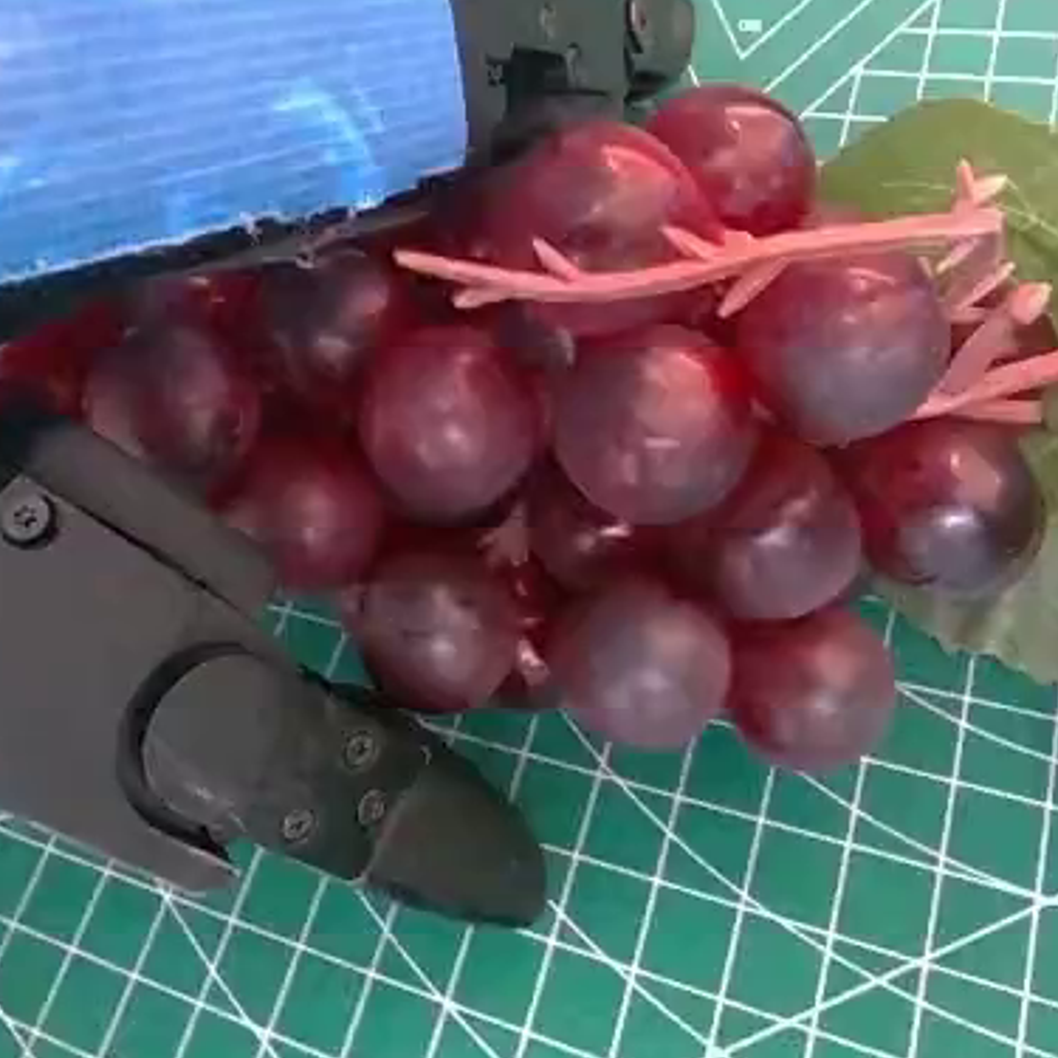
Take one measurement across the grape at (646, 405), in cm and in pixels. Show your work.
True size ≈ 1.8 cm
Edge pixels: (622, 333), (685, 520)
Apparent size = √((685 - 622)² + (520 - 333)²) = 197 px
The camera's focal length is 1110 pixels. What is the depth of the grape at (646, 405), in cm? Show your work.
Depth = focal length × true size / apparent size = 1110 × 1.8 / 197 = 10.1 cm
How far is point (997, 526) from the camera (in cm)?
10.2
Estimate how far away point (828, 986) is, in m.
0.11
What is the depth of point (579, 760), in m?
0.13
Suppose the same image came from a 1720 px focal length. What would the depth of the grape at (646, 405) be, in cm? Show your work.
Depth = focal length × true size / apparent size = 1720 × 1.8 / 197 = 15.7 cm
